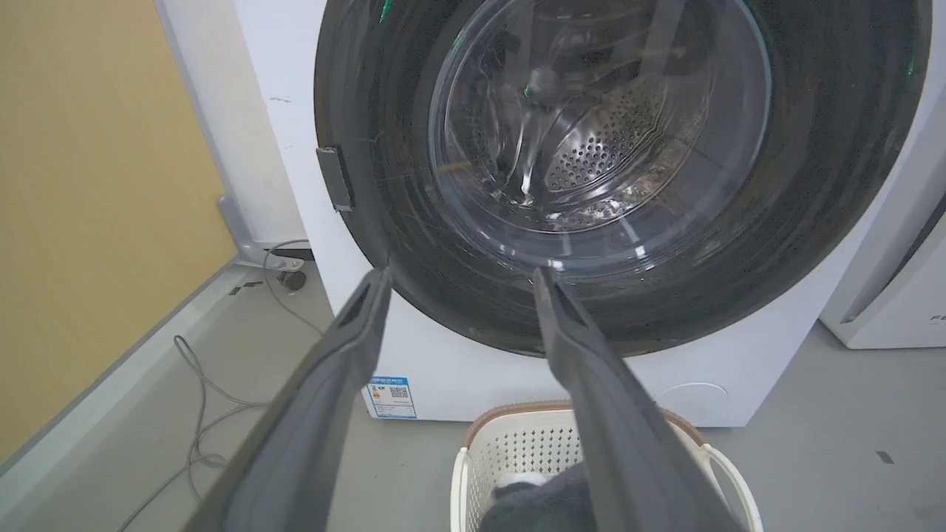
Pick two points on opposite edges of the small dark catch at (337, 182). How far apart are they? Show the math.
True size ≈ 6.0 cm
Edge pixels: (326, 146), (346, 211)
Apparent size = sqrt((346 - 326)^2 + (211 - 146)^2) = 68 px
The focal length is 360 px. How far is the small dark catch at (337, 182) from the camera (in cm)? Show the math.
Distance = focal length * true size / apparent size = 360 * 6.0 / 68 = 31.8 cm
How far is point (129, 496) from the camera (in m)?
0.554
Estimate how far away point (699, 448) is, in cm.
41.1
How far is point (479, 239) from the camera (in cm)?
41.8
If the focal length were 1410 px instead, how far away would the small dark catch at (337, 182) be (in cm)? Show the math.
Distance = focal length * true size / apparent size = 1410 * 6.0 / 68 = 124.4 cm
